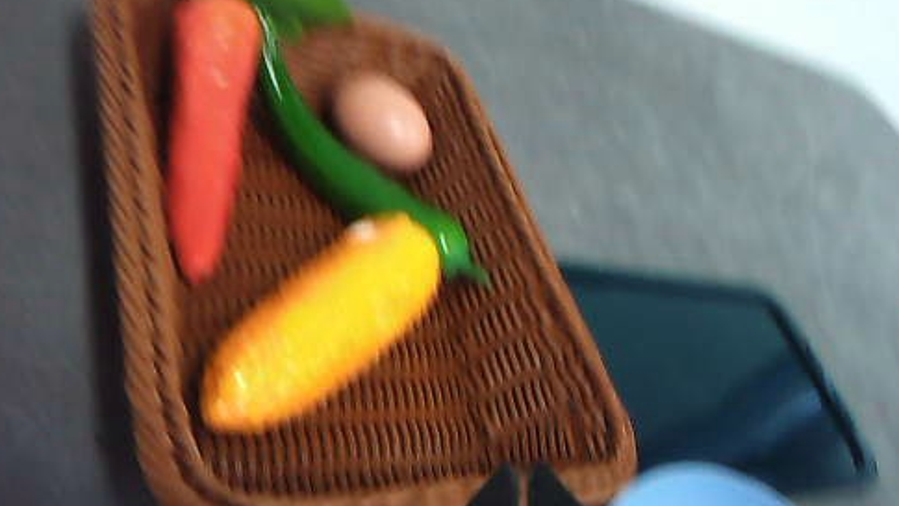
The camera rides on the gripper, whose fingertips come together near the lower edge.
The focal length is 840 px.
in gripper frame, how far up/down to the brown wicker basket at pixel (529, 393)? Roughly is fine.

down by 11 cm

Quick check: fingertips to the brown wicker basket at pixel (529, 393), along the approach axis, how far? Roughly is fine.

around 24 cm

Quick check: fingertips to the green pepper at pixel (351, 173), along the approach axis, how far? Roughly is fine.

around 30 cm

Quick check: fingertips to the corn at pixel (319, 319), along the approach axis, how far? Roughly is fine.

around 19 cm

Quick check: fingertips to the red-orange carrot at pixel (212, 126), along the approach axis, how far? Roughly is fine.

around 26 cm

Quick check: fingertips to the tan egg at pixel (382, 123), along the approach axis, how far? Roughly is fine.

around 34 cm

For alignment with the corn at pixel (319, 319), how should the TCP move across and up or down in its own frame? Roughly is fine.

left by 8 cm; down by 5 cm

